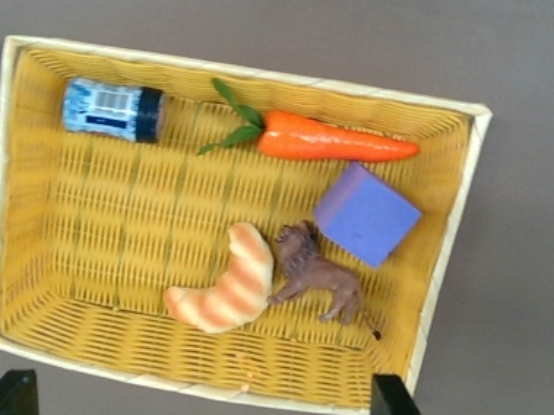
the carrot at [288, 135] along-axis offset from the jaw tips: 32.4 cm
estimated depth of the yellow basket at [105, 221]: 54.0 cm
side shift to align with the yellow basket at [105, 221]: left by 12.1 cm
pre-approach end effector alignment for the carrot at [288, 135]: right by 4.8 cm and up by 6.1 cm
